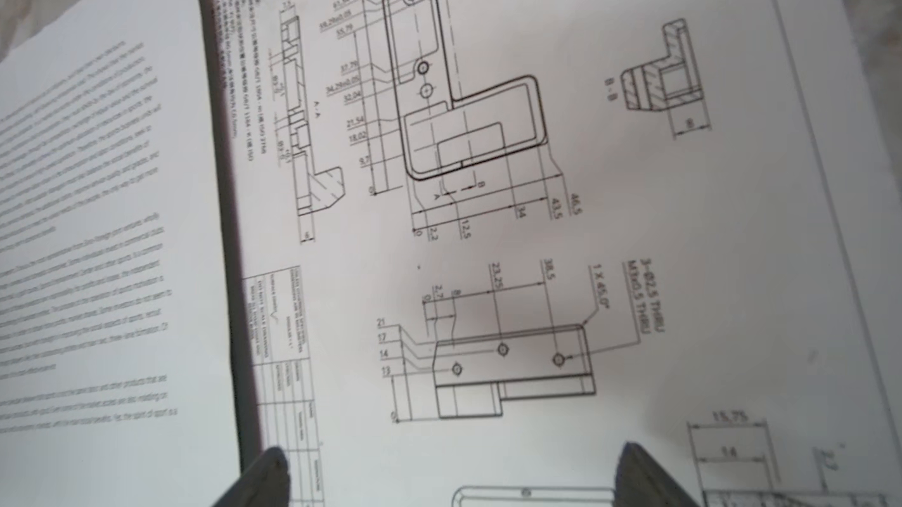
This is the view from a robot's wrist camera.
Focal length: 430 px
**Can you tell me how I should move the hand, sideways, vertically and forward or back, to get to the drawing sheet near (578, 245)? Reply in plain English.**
Approximately 35 millimetres to the right, 32 millimetres up and 36 millimetres forward.

